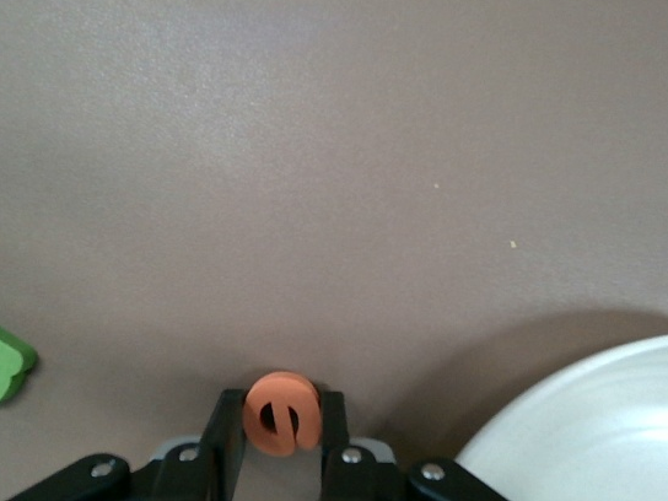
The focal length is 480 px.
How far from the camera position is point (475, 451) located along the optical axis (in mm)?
151

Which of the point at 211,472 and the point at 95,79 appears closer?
the point at 211,472

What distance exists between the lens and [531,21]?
164mm

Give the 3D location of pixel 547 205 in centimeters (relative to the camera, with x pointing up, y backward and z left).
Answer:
(1.5, -16.5, -7.3)

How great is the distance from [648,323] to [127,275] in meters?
0.179

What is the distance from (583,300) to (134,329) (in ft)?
0.502

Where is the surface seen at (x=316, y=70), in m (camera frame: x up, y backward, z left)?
(0.060, -0.159, 0.006)

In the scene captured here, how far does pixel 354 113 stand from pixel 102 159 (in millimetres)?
85

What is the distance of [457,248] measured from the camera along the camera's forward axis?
0.163 meters

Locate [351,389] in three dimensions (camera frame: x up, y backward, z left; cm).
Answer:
(-4.7, -16.1, -0.6)

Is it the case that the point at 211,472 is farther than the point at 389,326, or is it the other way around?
the point at 389,326

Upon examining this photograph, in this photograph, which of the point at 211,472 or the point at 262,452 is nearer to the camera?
the point at 211,472

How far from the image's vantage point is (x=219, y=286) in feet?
0.516

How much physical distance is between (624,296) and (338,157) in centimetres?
11.0

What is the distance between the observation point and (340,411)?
142mm

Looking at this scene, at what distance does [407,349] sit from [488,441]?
0.038 meters

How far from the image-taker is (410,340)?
0.531 ft

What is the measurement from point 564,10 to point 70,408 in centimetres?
21.5

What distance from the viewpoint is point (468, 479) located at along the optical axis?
4.27 inches

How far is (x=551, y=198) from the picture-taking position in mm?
165

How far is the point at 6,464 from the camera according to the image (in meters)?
0.153
